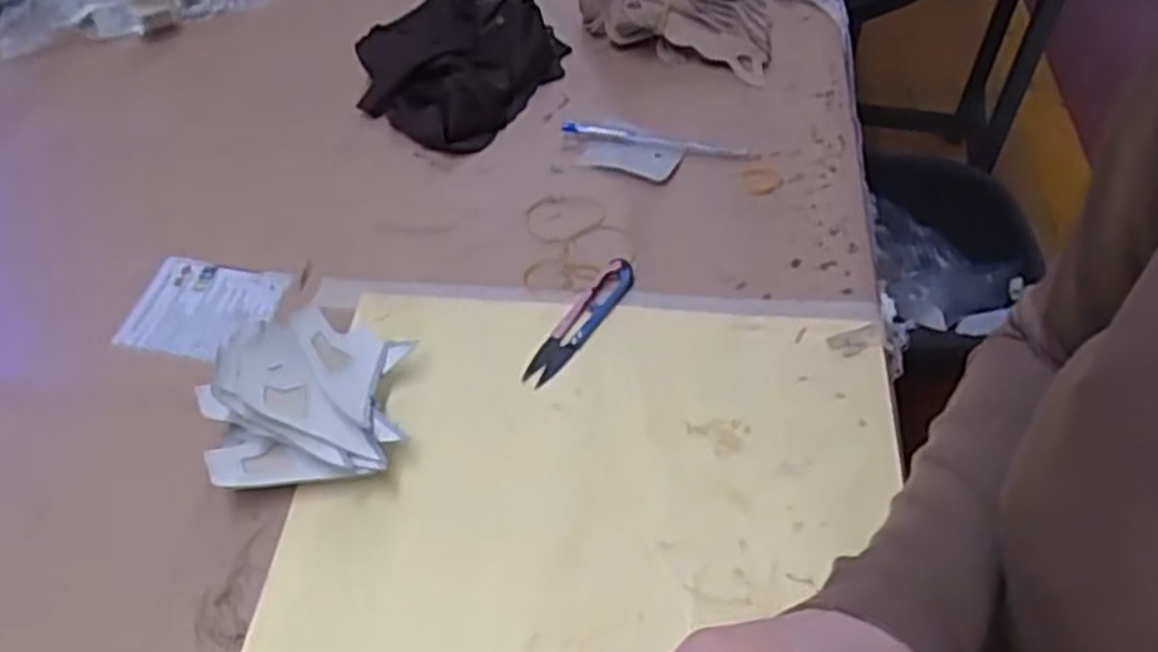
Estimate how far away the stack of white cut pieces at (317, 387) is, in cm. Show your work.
Edge pixels: (210, 481), (413, 342)
Physical span across the line of sight ≈ 13.2 cm
Span in the image = √((413 - 210)² + (481 - 342)²) = 246 px
Focal length ≈ 900 px
Distance from the camera = focal length · physical span / span in the image = 900 · 13.2 / 246 = 48.3 cm
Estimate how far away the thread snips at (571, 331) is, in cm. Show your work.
Edge pixels: (627, 259), (523, 382)
Physical span across the line of sight ≈ 9.6 cm
Span in the image = √((627 - 523)² + (382 - 259)²) = 161 px
Distance from the camera = focal length · physical span / span in the image = 900 · 9.6 / 161 = 53.7 cm
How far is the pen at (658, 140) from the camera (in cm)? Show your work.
Edge pixels: (561, 126), (754, 155)
Physical span across the line of sight ≈ 14.0 cm
Span in the image = √((754 - 561)² + (155 - 126)²) = 195 px
Distance from the camera = focal length · physical span / span in the image = 900 · 14.0 / 195 = 64.6 cm
